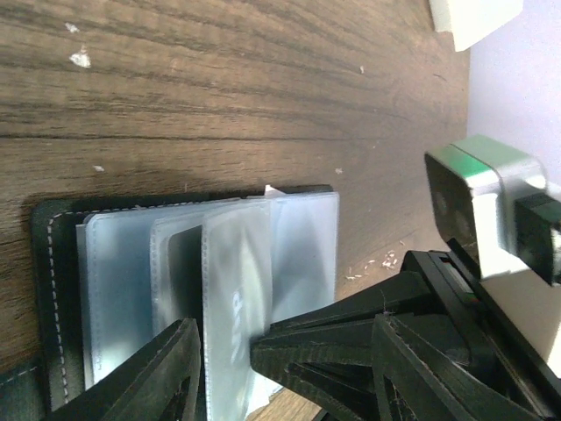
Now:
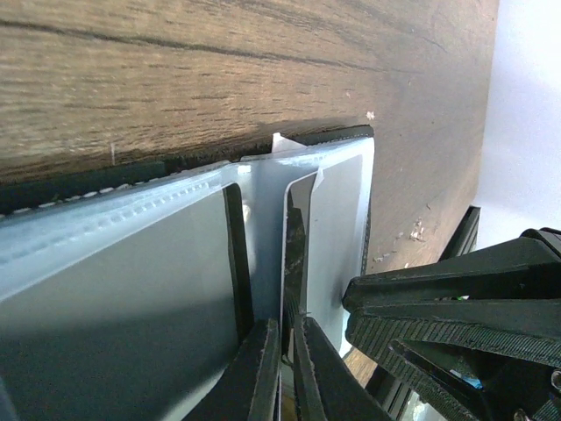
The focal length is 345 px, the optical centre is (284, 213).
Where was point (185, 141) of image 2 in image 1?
[217, 186]
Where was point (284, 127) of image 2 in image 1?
[273, 180]
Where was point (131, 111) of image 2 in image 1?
[193, 172]
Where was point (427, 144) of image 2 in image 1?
[395, 191]
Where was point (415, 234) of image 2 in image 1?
[388, 264]
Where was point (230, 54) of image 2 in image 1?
[242, 140]
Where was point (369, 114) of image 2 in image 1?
[337, 170]
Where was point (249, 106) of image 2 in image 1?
[252, 167]
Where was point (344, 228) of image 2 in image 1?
[314, 245]
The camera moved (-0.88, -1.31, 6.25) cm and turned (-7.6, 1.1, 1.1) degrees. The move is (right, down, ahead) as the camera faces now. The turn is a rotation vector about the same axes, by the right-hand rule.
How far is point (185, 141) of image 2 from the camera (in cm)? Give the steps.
In image 1: (217, 186)
Lens distortion: small
Corrected for the turn = (217, 186) rotated by (7.6, -1.1, -1.1) degrees = (208, 140)
Shift in x = 208 - 185 = 23 px
Pixels from centre = 208 - 284 = -76 px
Depth = (focal length * move right - pixels from centre * move ahead) / shift = (345 * (-0.88) - (-76) * 6.25) / 23 = (-303.6 - (-475)) / 23 = 171.4 / 23 = 7.5 cm
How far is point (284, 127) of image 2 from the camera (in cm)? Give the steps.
In image 1: (273, 180)
Lens distortion: small
Corrected for the turn = (273, 180) rotated by (7.6, -1.1, -1.1) degrees = (265, 133)
Shift in x = 265 - 284 = -19 px
Pixels from centre = 265 - 284 = -19 px
Depth = (focal length * move right - pixels from centre * move ahead) / shift = (345 * (-0.88) - (-19) * 6.25) / (-19) = (-303.6 - (-118.75)) / (-19) = -184.85 / (-19) = 9.7 cm
